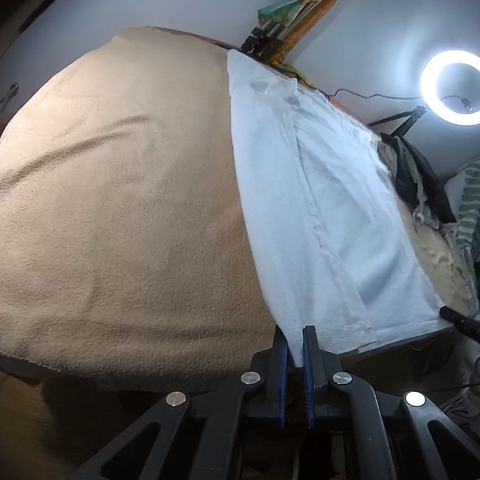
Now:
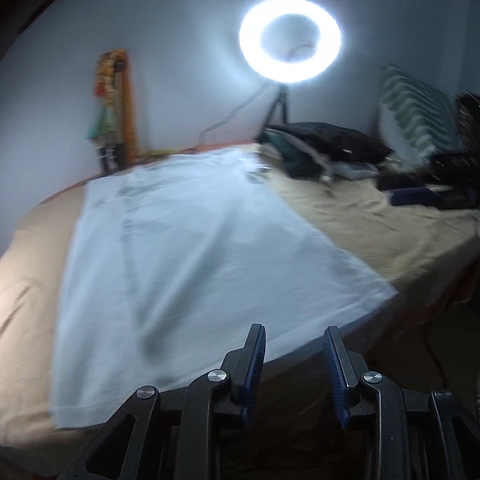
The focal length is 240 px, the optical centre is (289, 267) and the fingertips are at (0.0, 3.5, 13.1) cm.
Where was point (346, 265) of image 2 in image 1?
[432, 295]
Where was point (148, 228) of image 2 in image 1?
[314, 163]
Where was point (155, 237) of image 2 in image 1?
[321, 179]
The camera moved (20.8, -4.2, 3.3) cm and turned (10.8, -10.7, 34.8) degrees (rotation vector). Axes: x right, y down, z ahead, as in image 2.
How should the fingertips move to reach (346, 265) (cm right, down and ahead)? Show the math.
Same point in image 1: (432, 295)
Lens distortion: too large to triangulate
Estimated depth ≈ 24.8 cm
Right of the camera = (x − centre x) × depth / focal length = (346 − 289) × 24.8 / 240 = 5.9 cm
Down from the camera = (y − centre y) × depth / focal length = (265 − 267) × 24.8 / 240 = -0.2 cm
Offset = (right, down, depth) − fingertips = (5.9, -0.2, 24.8) − (0.0, 3.5, 13.1) = (5.9, -3.7, 11.7) cm
Between the fingers? no
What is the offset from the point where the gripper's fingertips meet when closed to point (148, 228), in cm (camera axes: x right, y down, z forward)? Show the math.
Same point in image 1: (314, 163)
Lens distortion: too large to triangulate
Estimated depth ≈ 27.6 cm
Right of the camera ≈ -18.8 cm
Down from the camera ≈ -5.2 cm
Offset = (right, down, depth) − fingertips = (-18.8, -5.2, 27.6) − (0.0, 3.5, 13.1) = (-18.8, -8.7, 14.5) cm
Between the fingers? no
